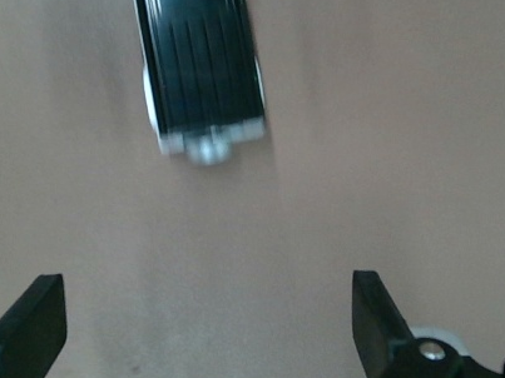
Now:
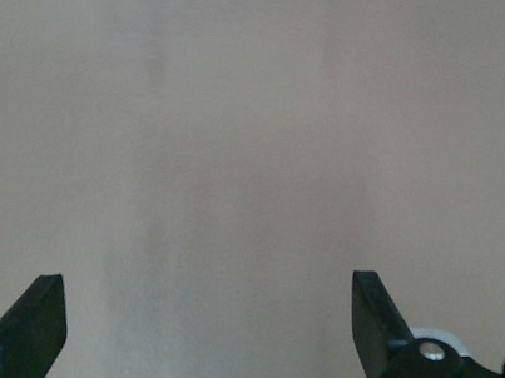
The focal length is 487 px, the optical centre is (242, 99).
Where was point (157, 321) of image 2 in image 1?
[67, 30]
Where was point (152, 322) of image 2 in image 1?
[61, 32]
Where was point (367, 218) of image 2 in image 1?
out of view
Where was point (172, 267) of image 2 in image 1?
out of view
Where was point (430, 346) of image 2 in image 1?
on the gripper
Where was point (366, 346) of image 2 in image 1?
on the gripper
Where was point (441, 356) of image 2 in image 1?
on the gripper
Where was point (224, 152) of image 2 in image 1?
out of view
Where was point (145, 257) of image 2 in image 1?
out of view
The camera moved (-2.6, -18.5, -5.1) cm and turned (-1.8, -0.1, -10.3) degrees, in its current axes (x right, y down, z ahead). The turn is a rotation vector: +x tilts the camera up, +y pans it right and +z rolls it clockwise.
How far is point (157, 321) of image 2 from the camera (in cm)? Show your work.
Same point in image 1: (67, 30)
Lens distortion: small
With the camera's turn undone = (67, 30) rotated by (1.8, 0.1, 10.3) degrees = (84, -16)
Shift in y = -16 - 321 = -337 px
Pixels from centre = -16 - 99 = -115 px
Depth = (focal length * move down - pixels from centre * move ahead) / shift = (487 * (-18.5) - (-115) * (-5.1)) / (-337) = (-9009.5 - 586.5) / (-337) = -9596 / (-337) = 28.5 cm
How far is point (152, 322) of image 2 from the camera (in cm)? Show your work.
Same point in image 1: (61, 32)
Lens distortion: small
With the camera's turn undone = (61, 32) rotated by (1.8, 0.1, 10.3) degrees = (77, -15)
Shift in y = -15 - 322 = -337 px
Pixels from centre = -15 - 99 = -114 px
Depth = (focal length * move down - pixels from centre * move ahead) / shift = (487 * (-18.5) - (-114) * (-5.1)) / (-337) = (-9009.5 - 581.4) / (-337) = -9590.9 / (-337) = 28.5 cm
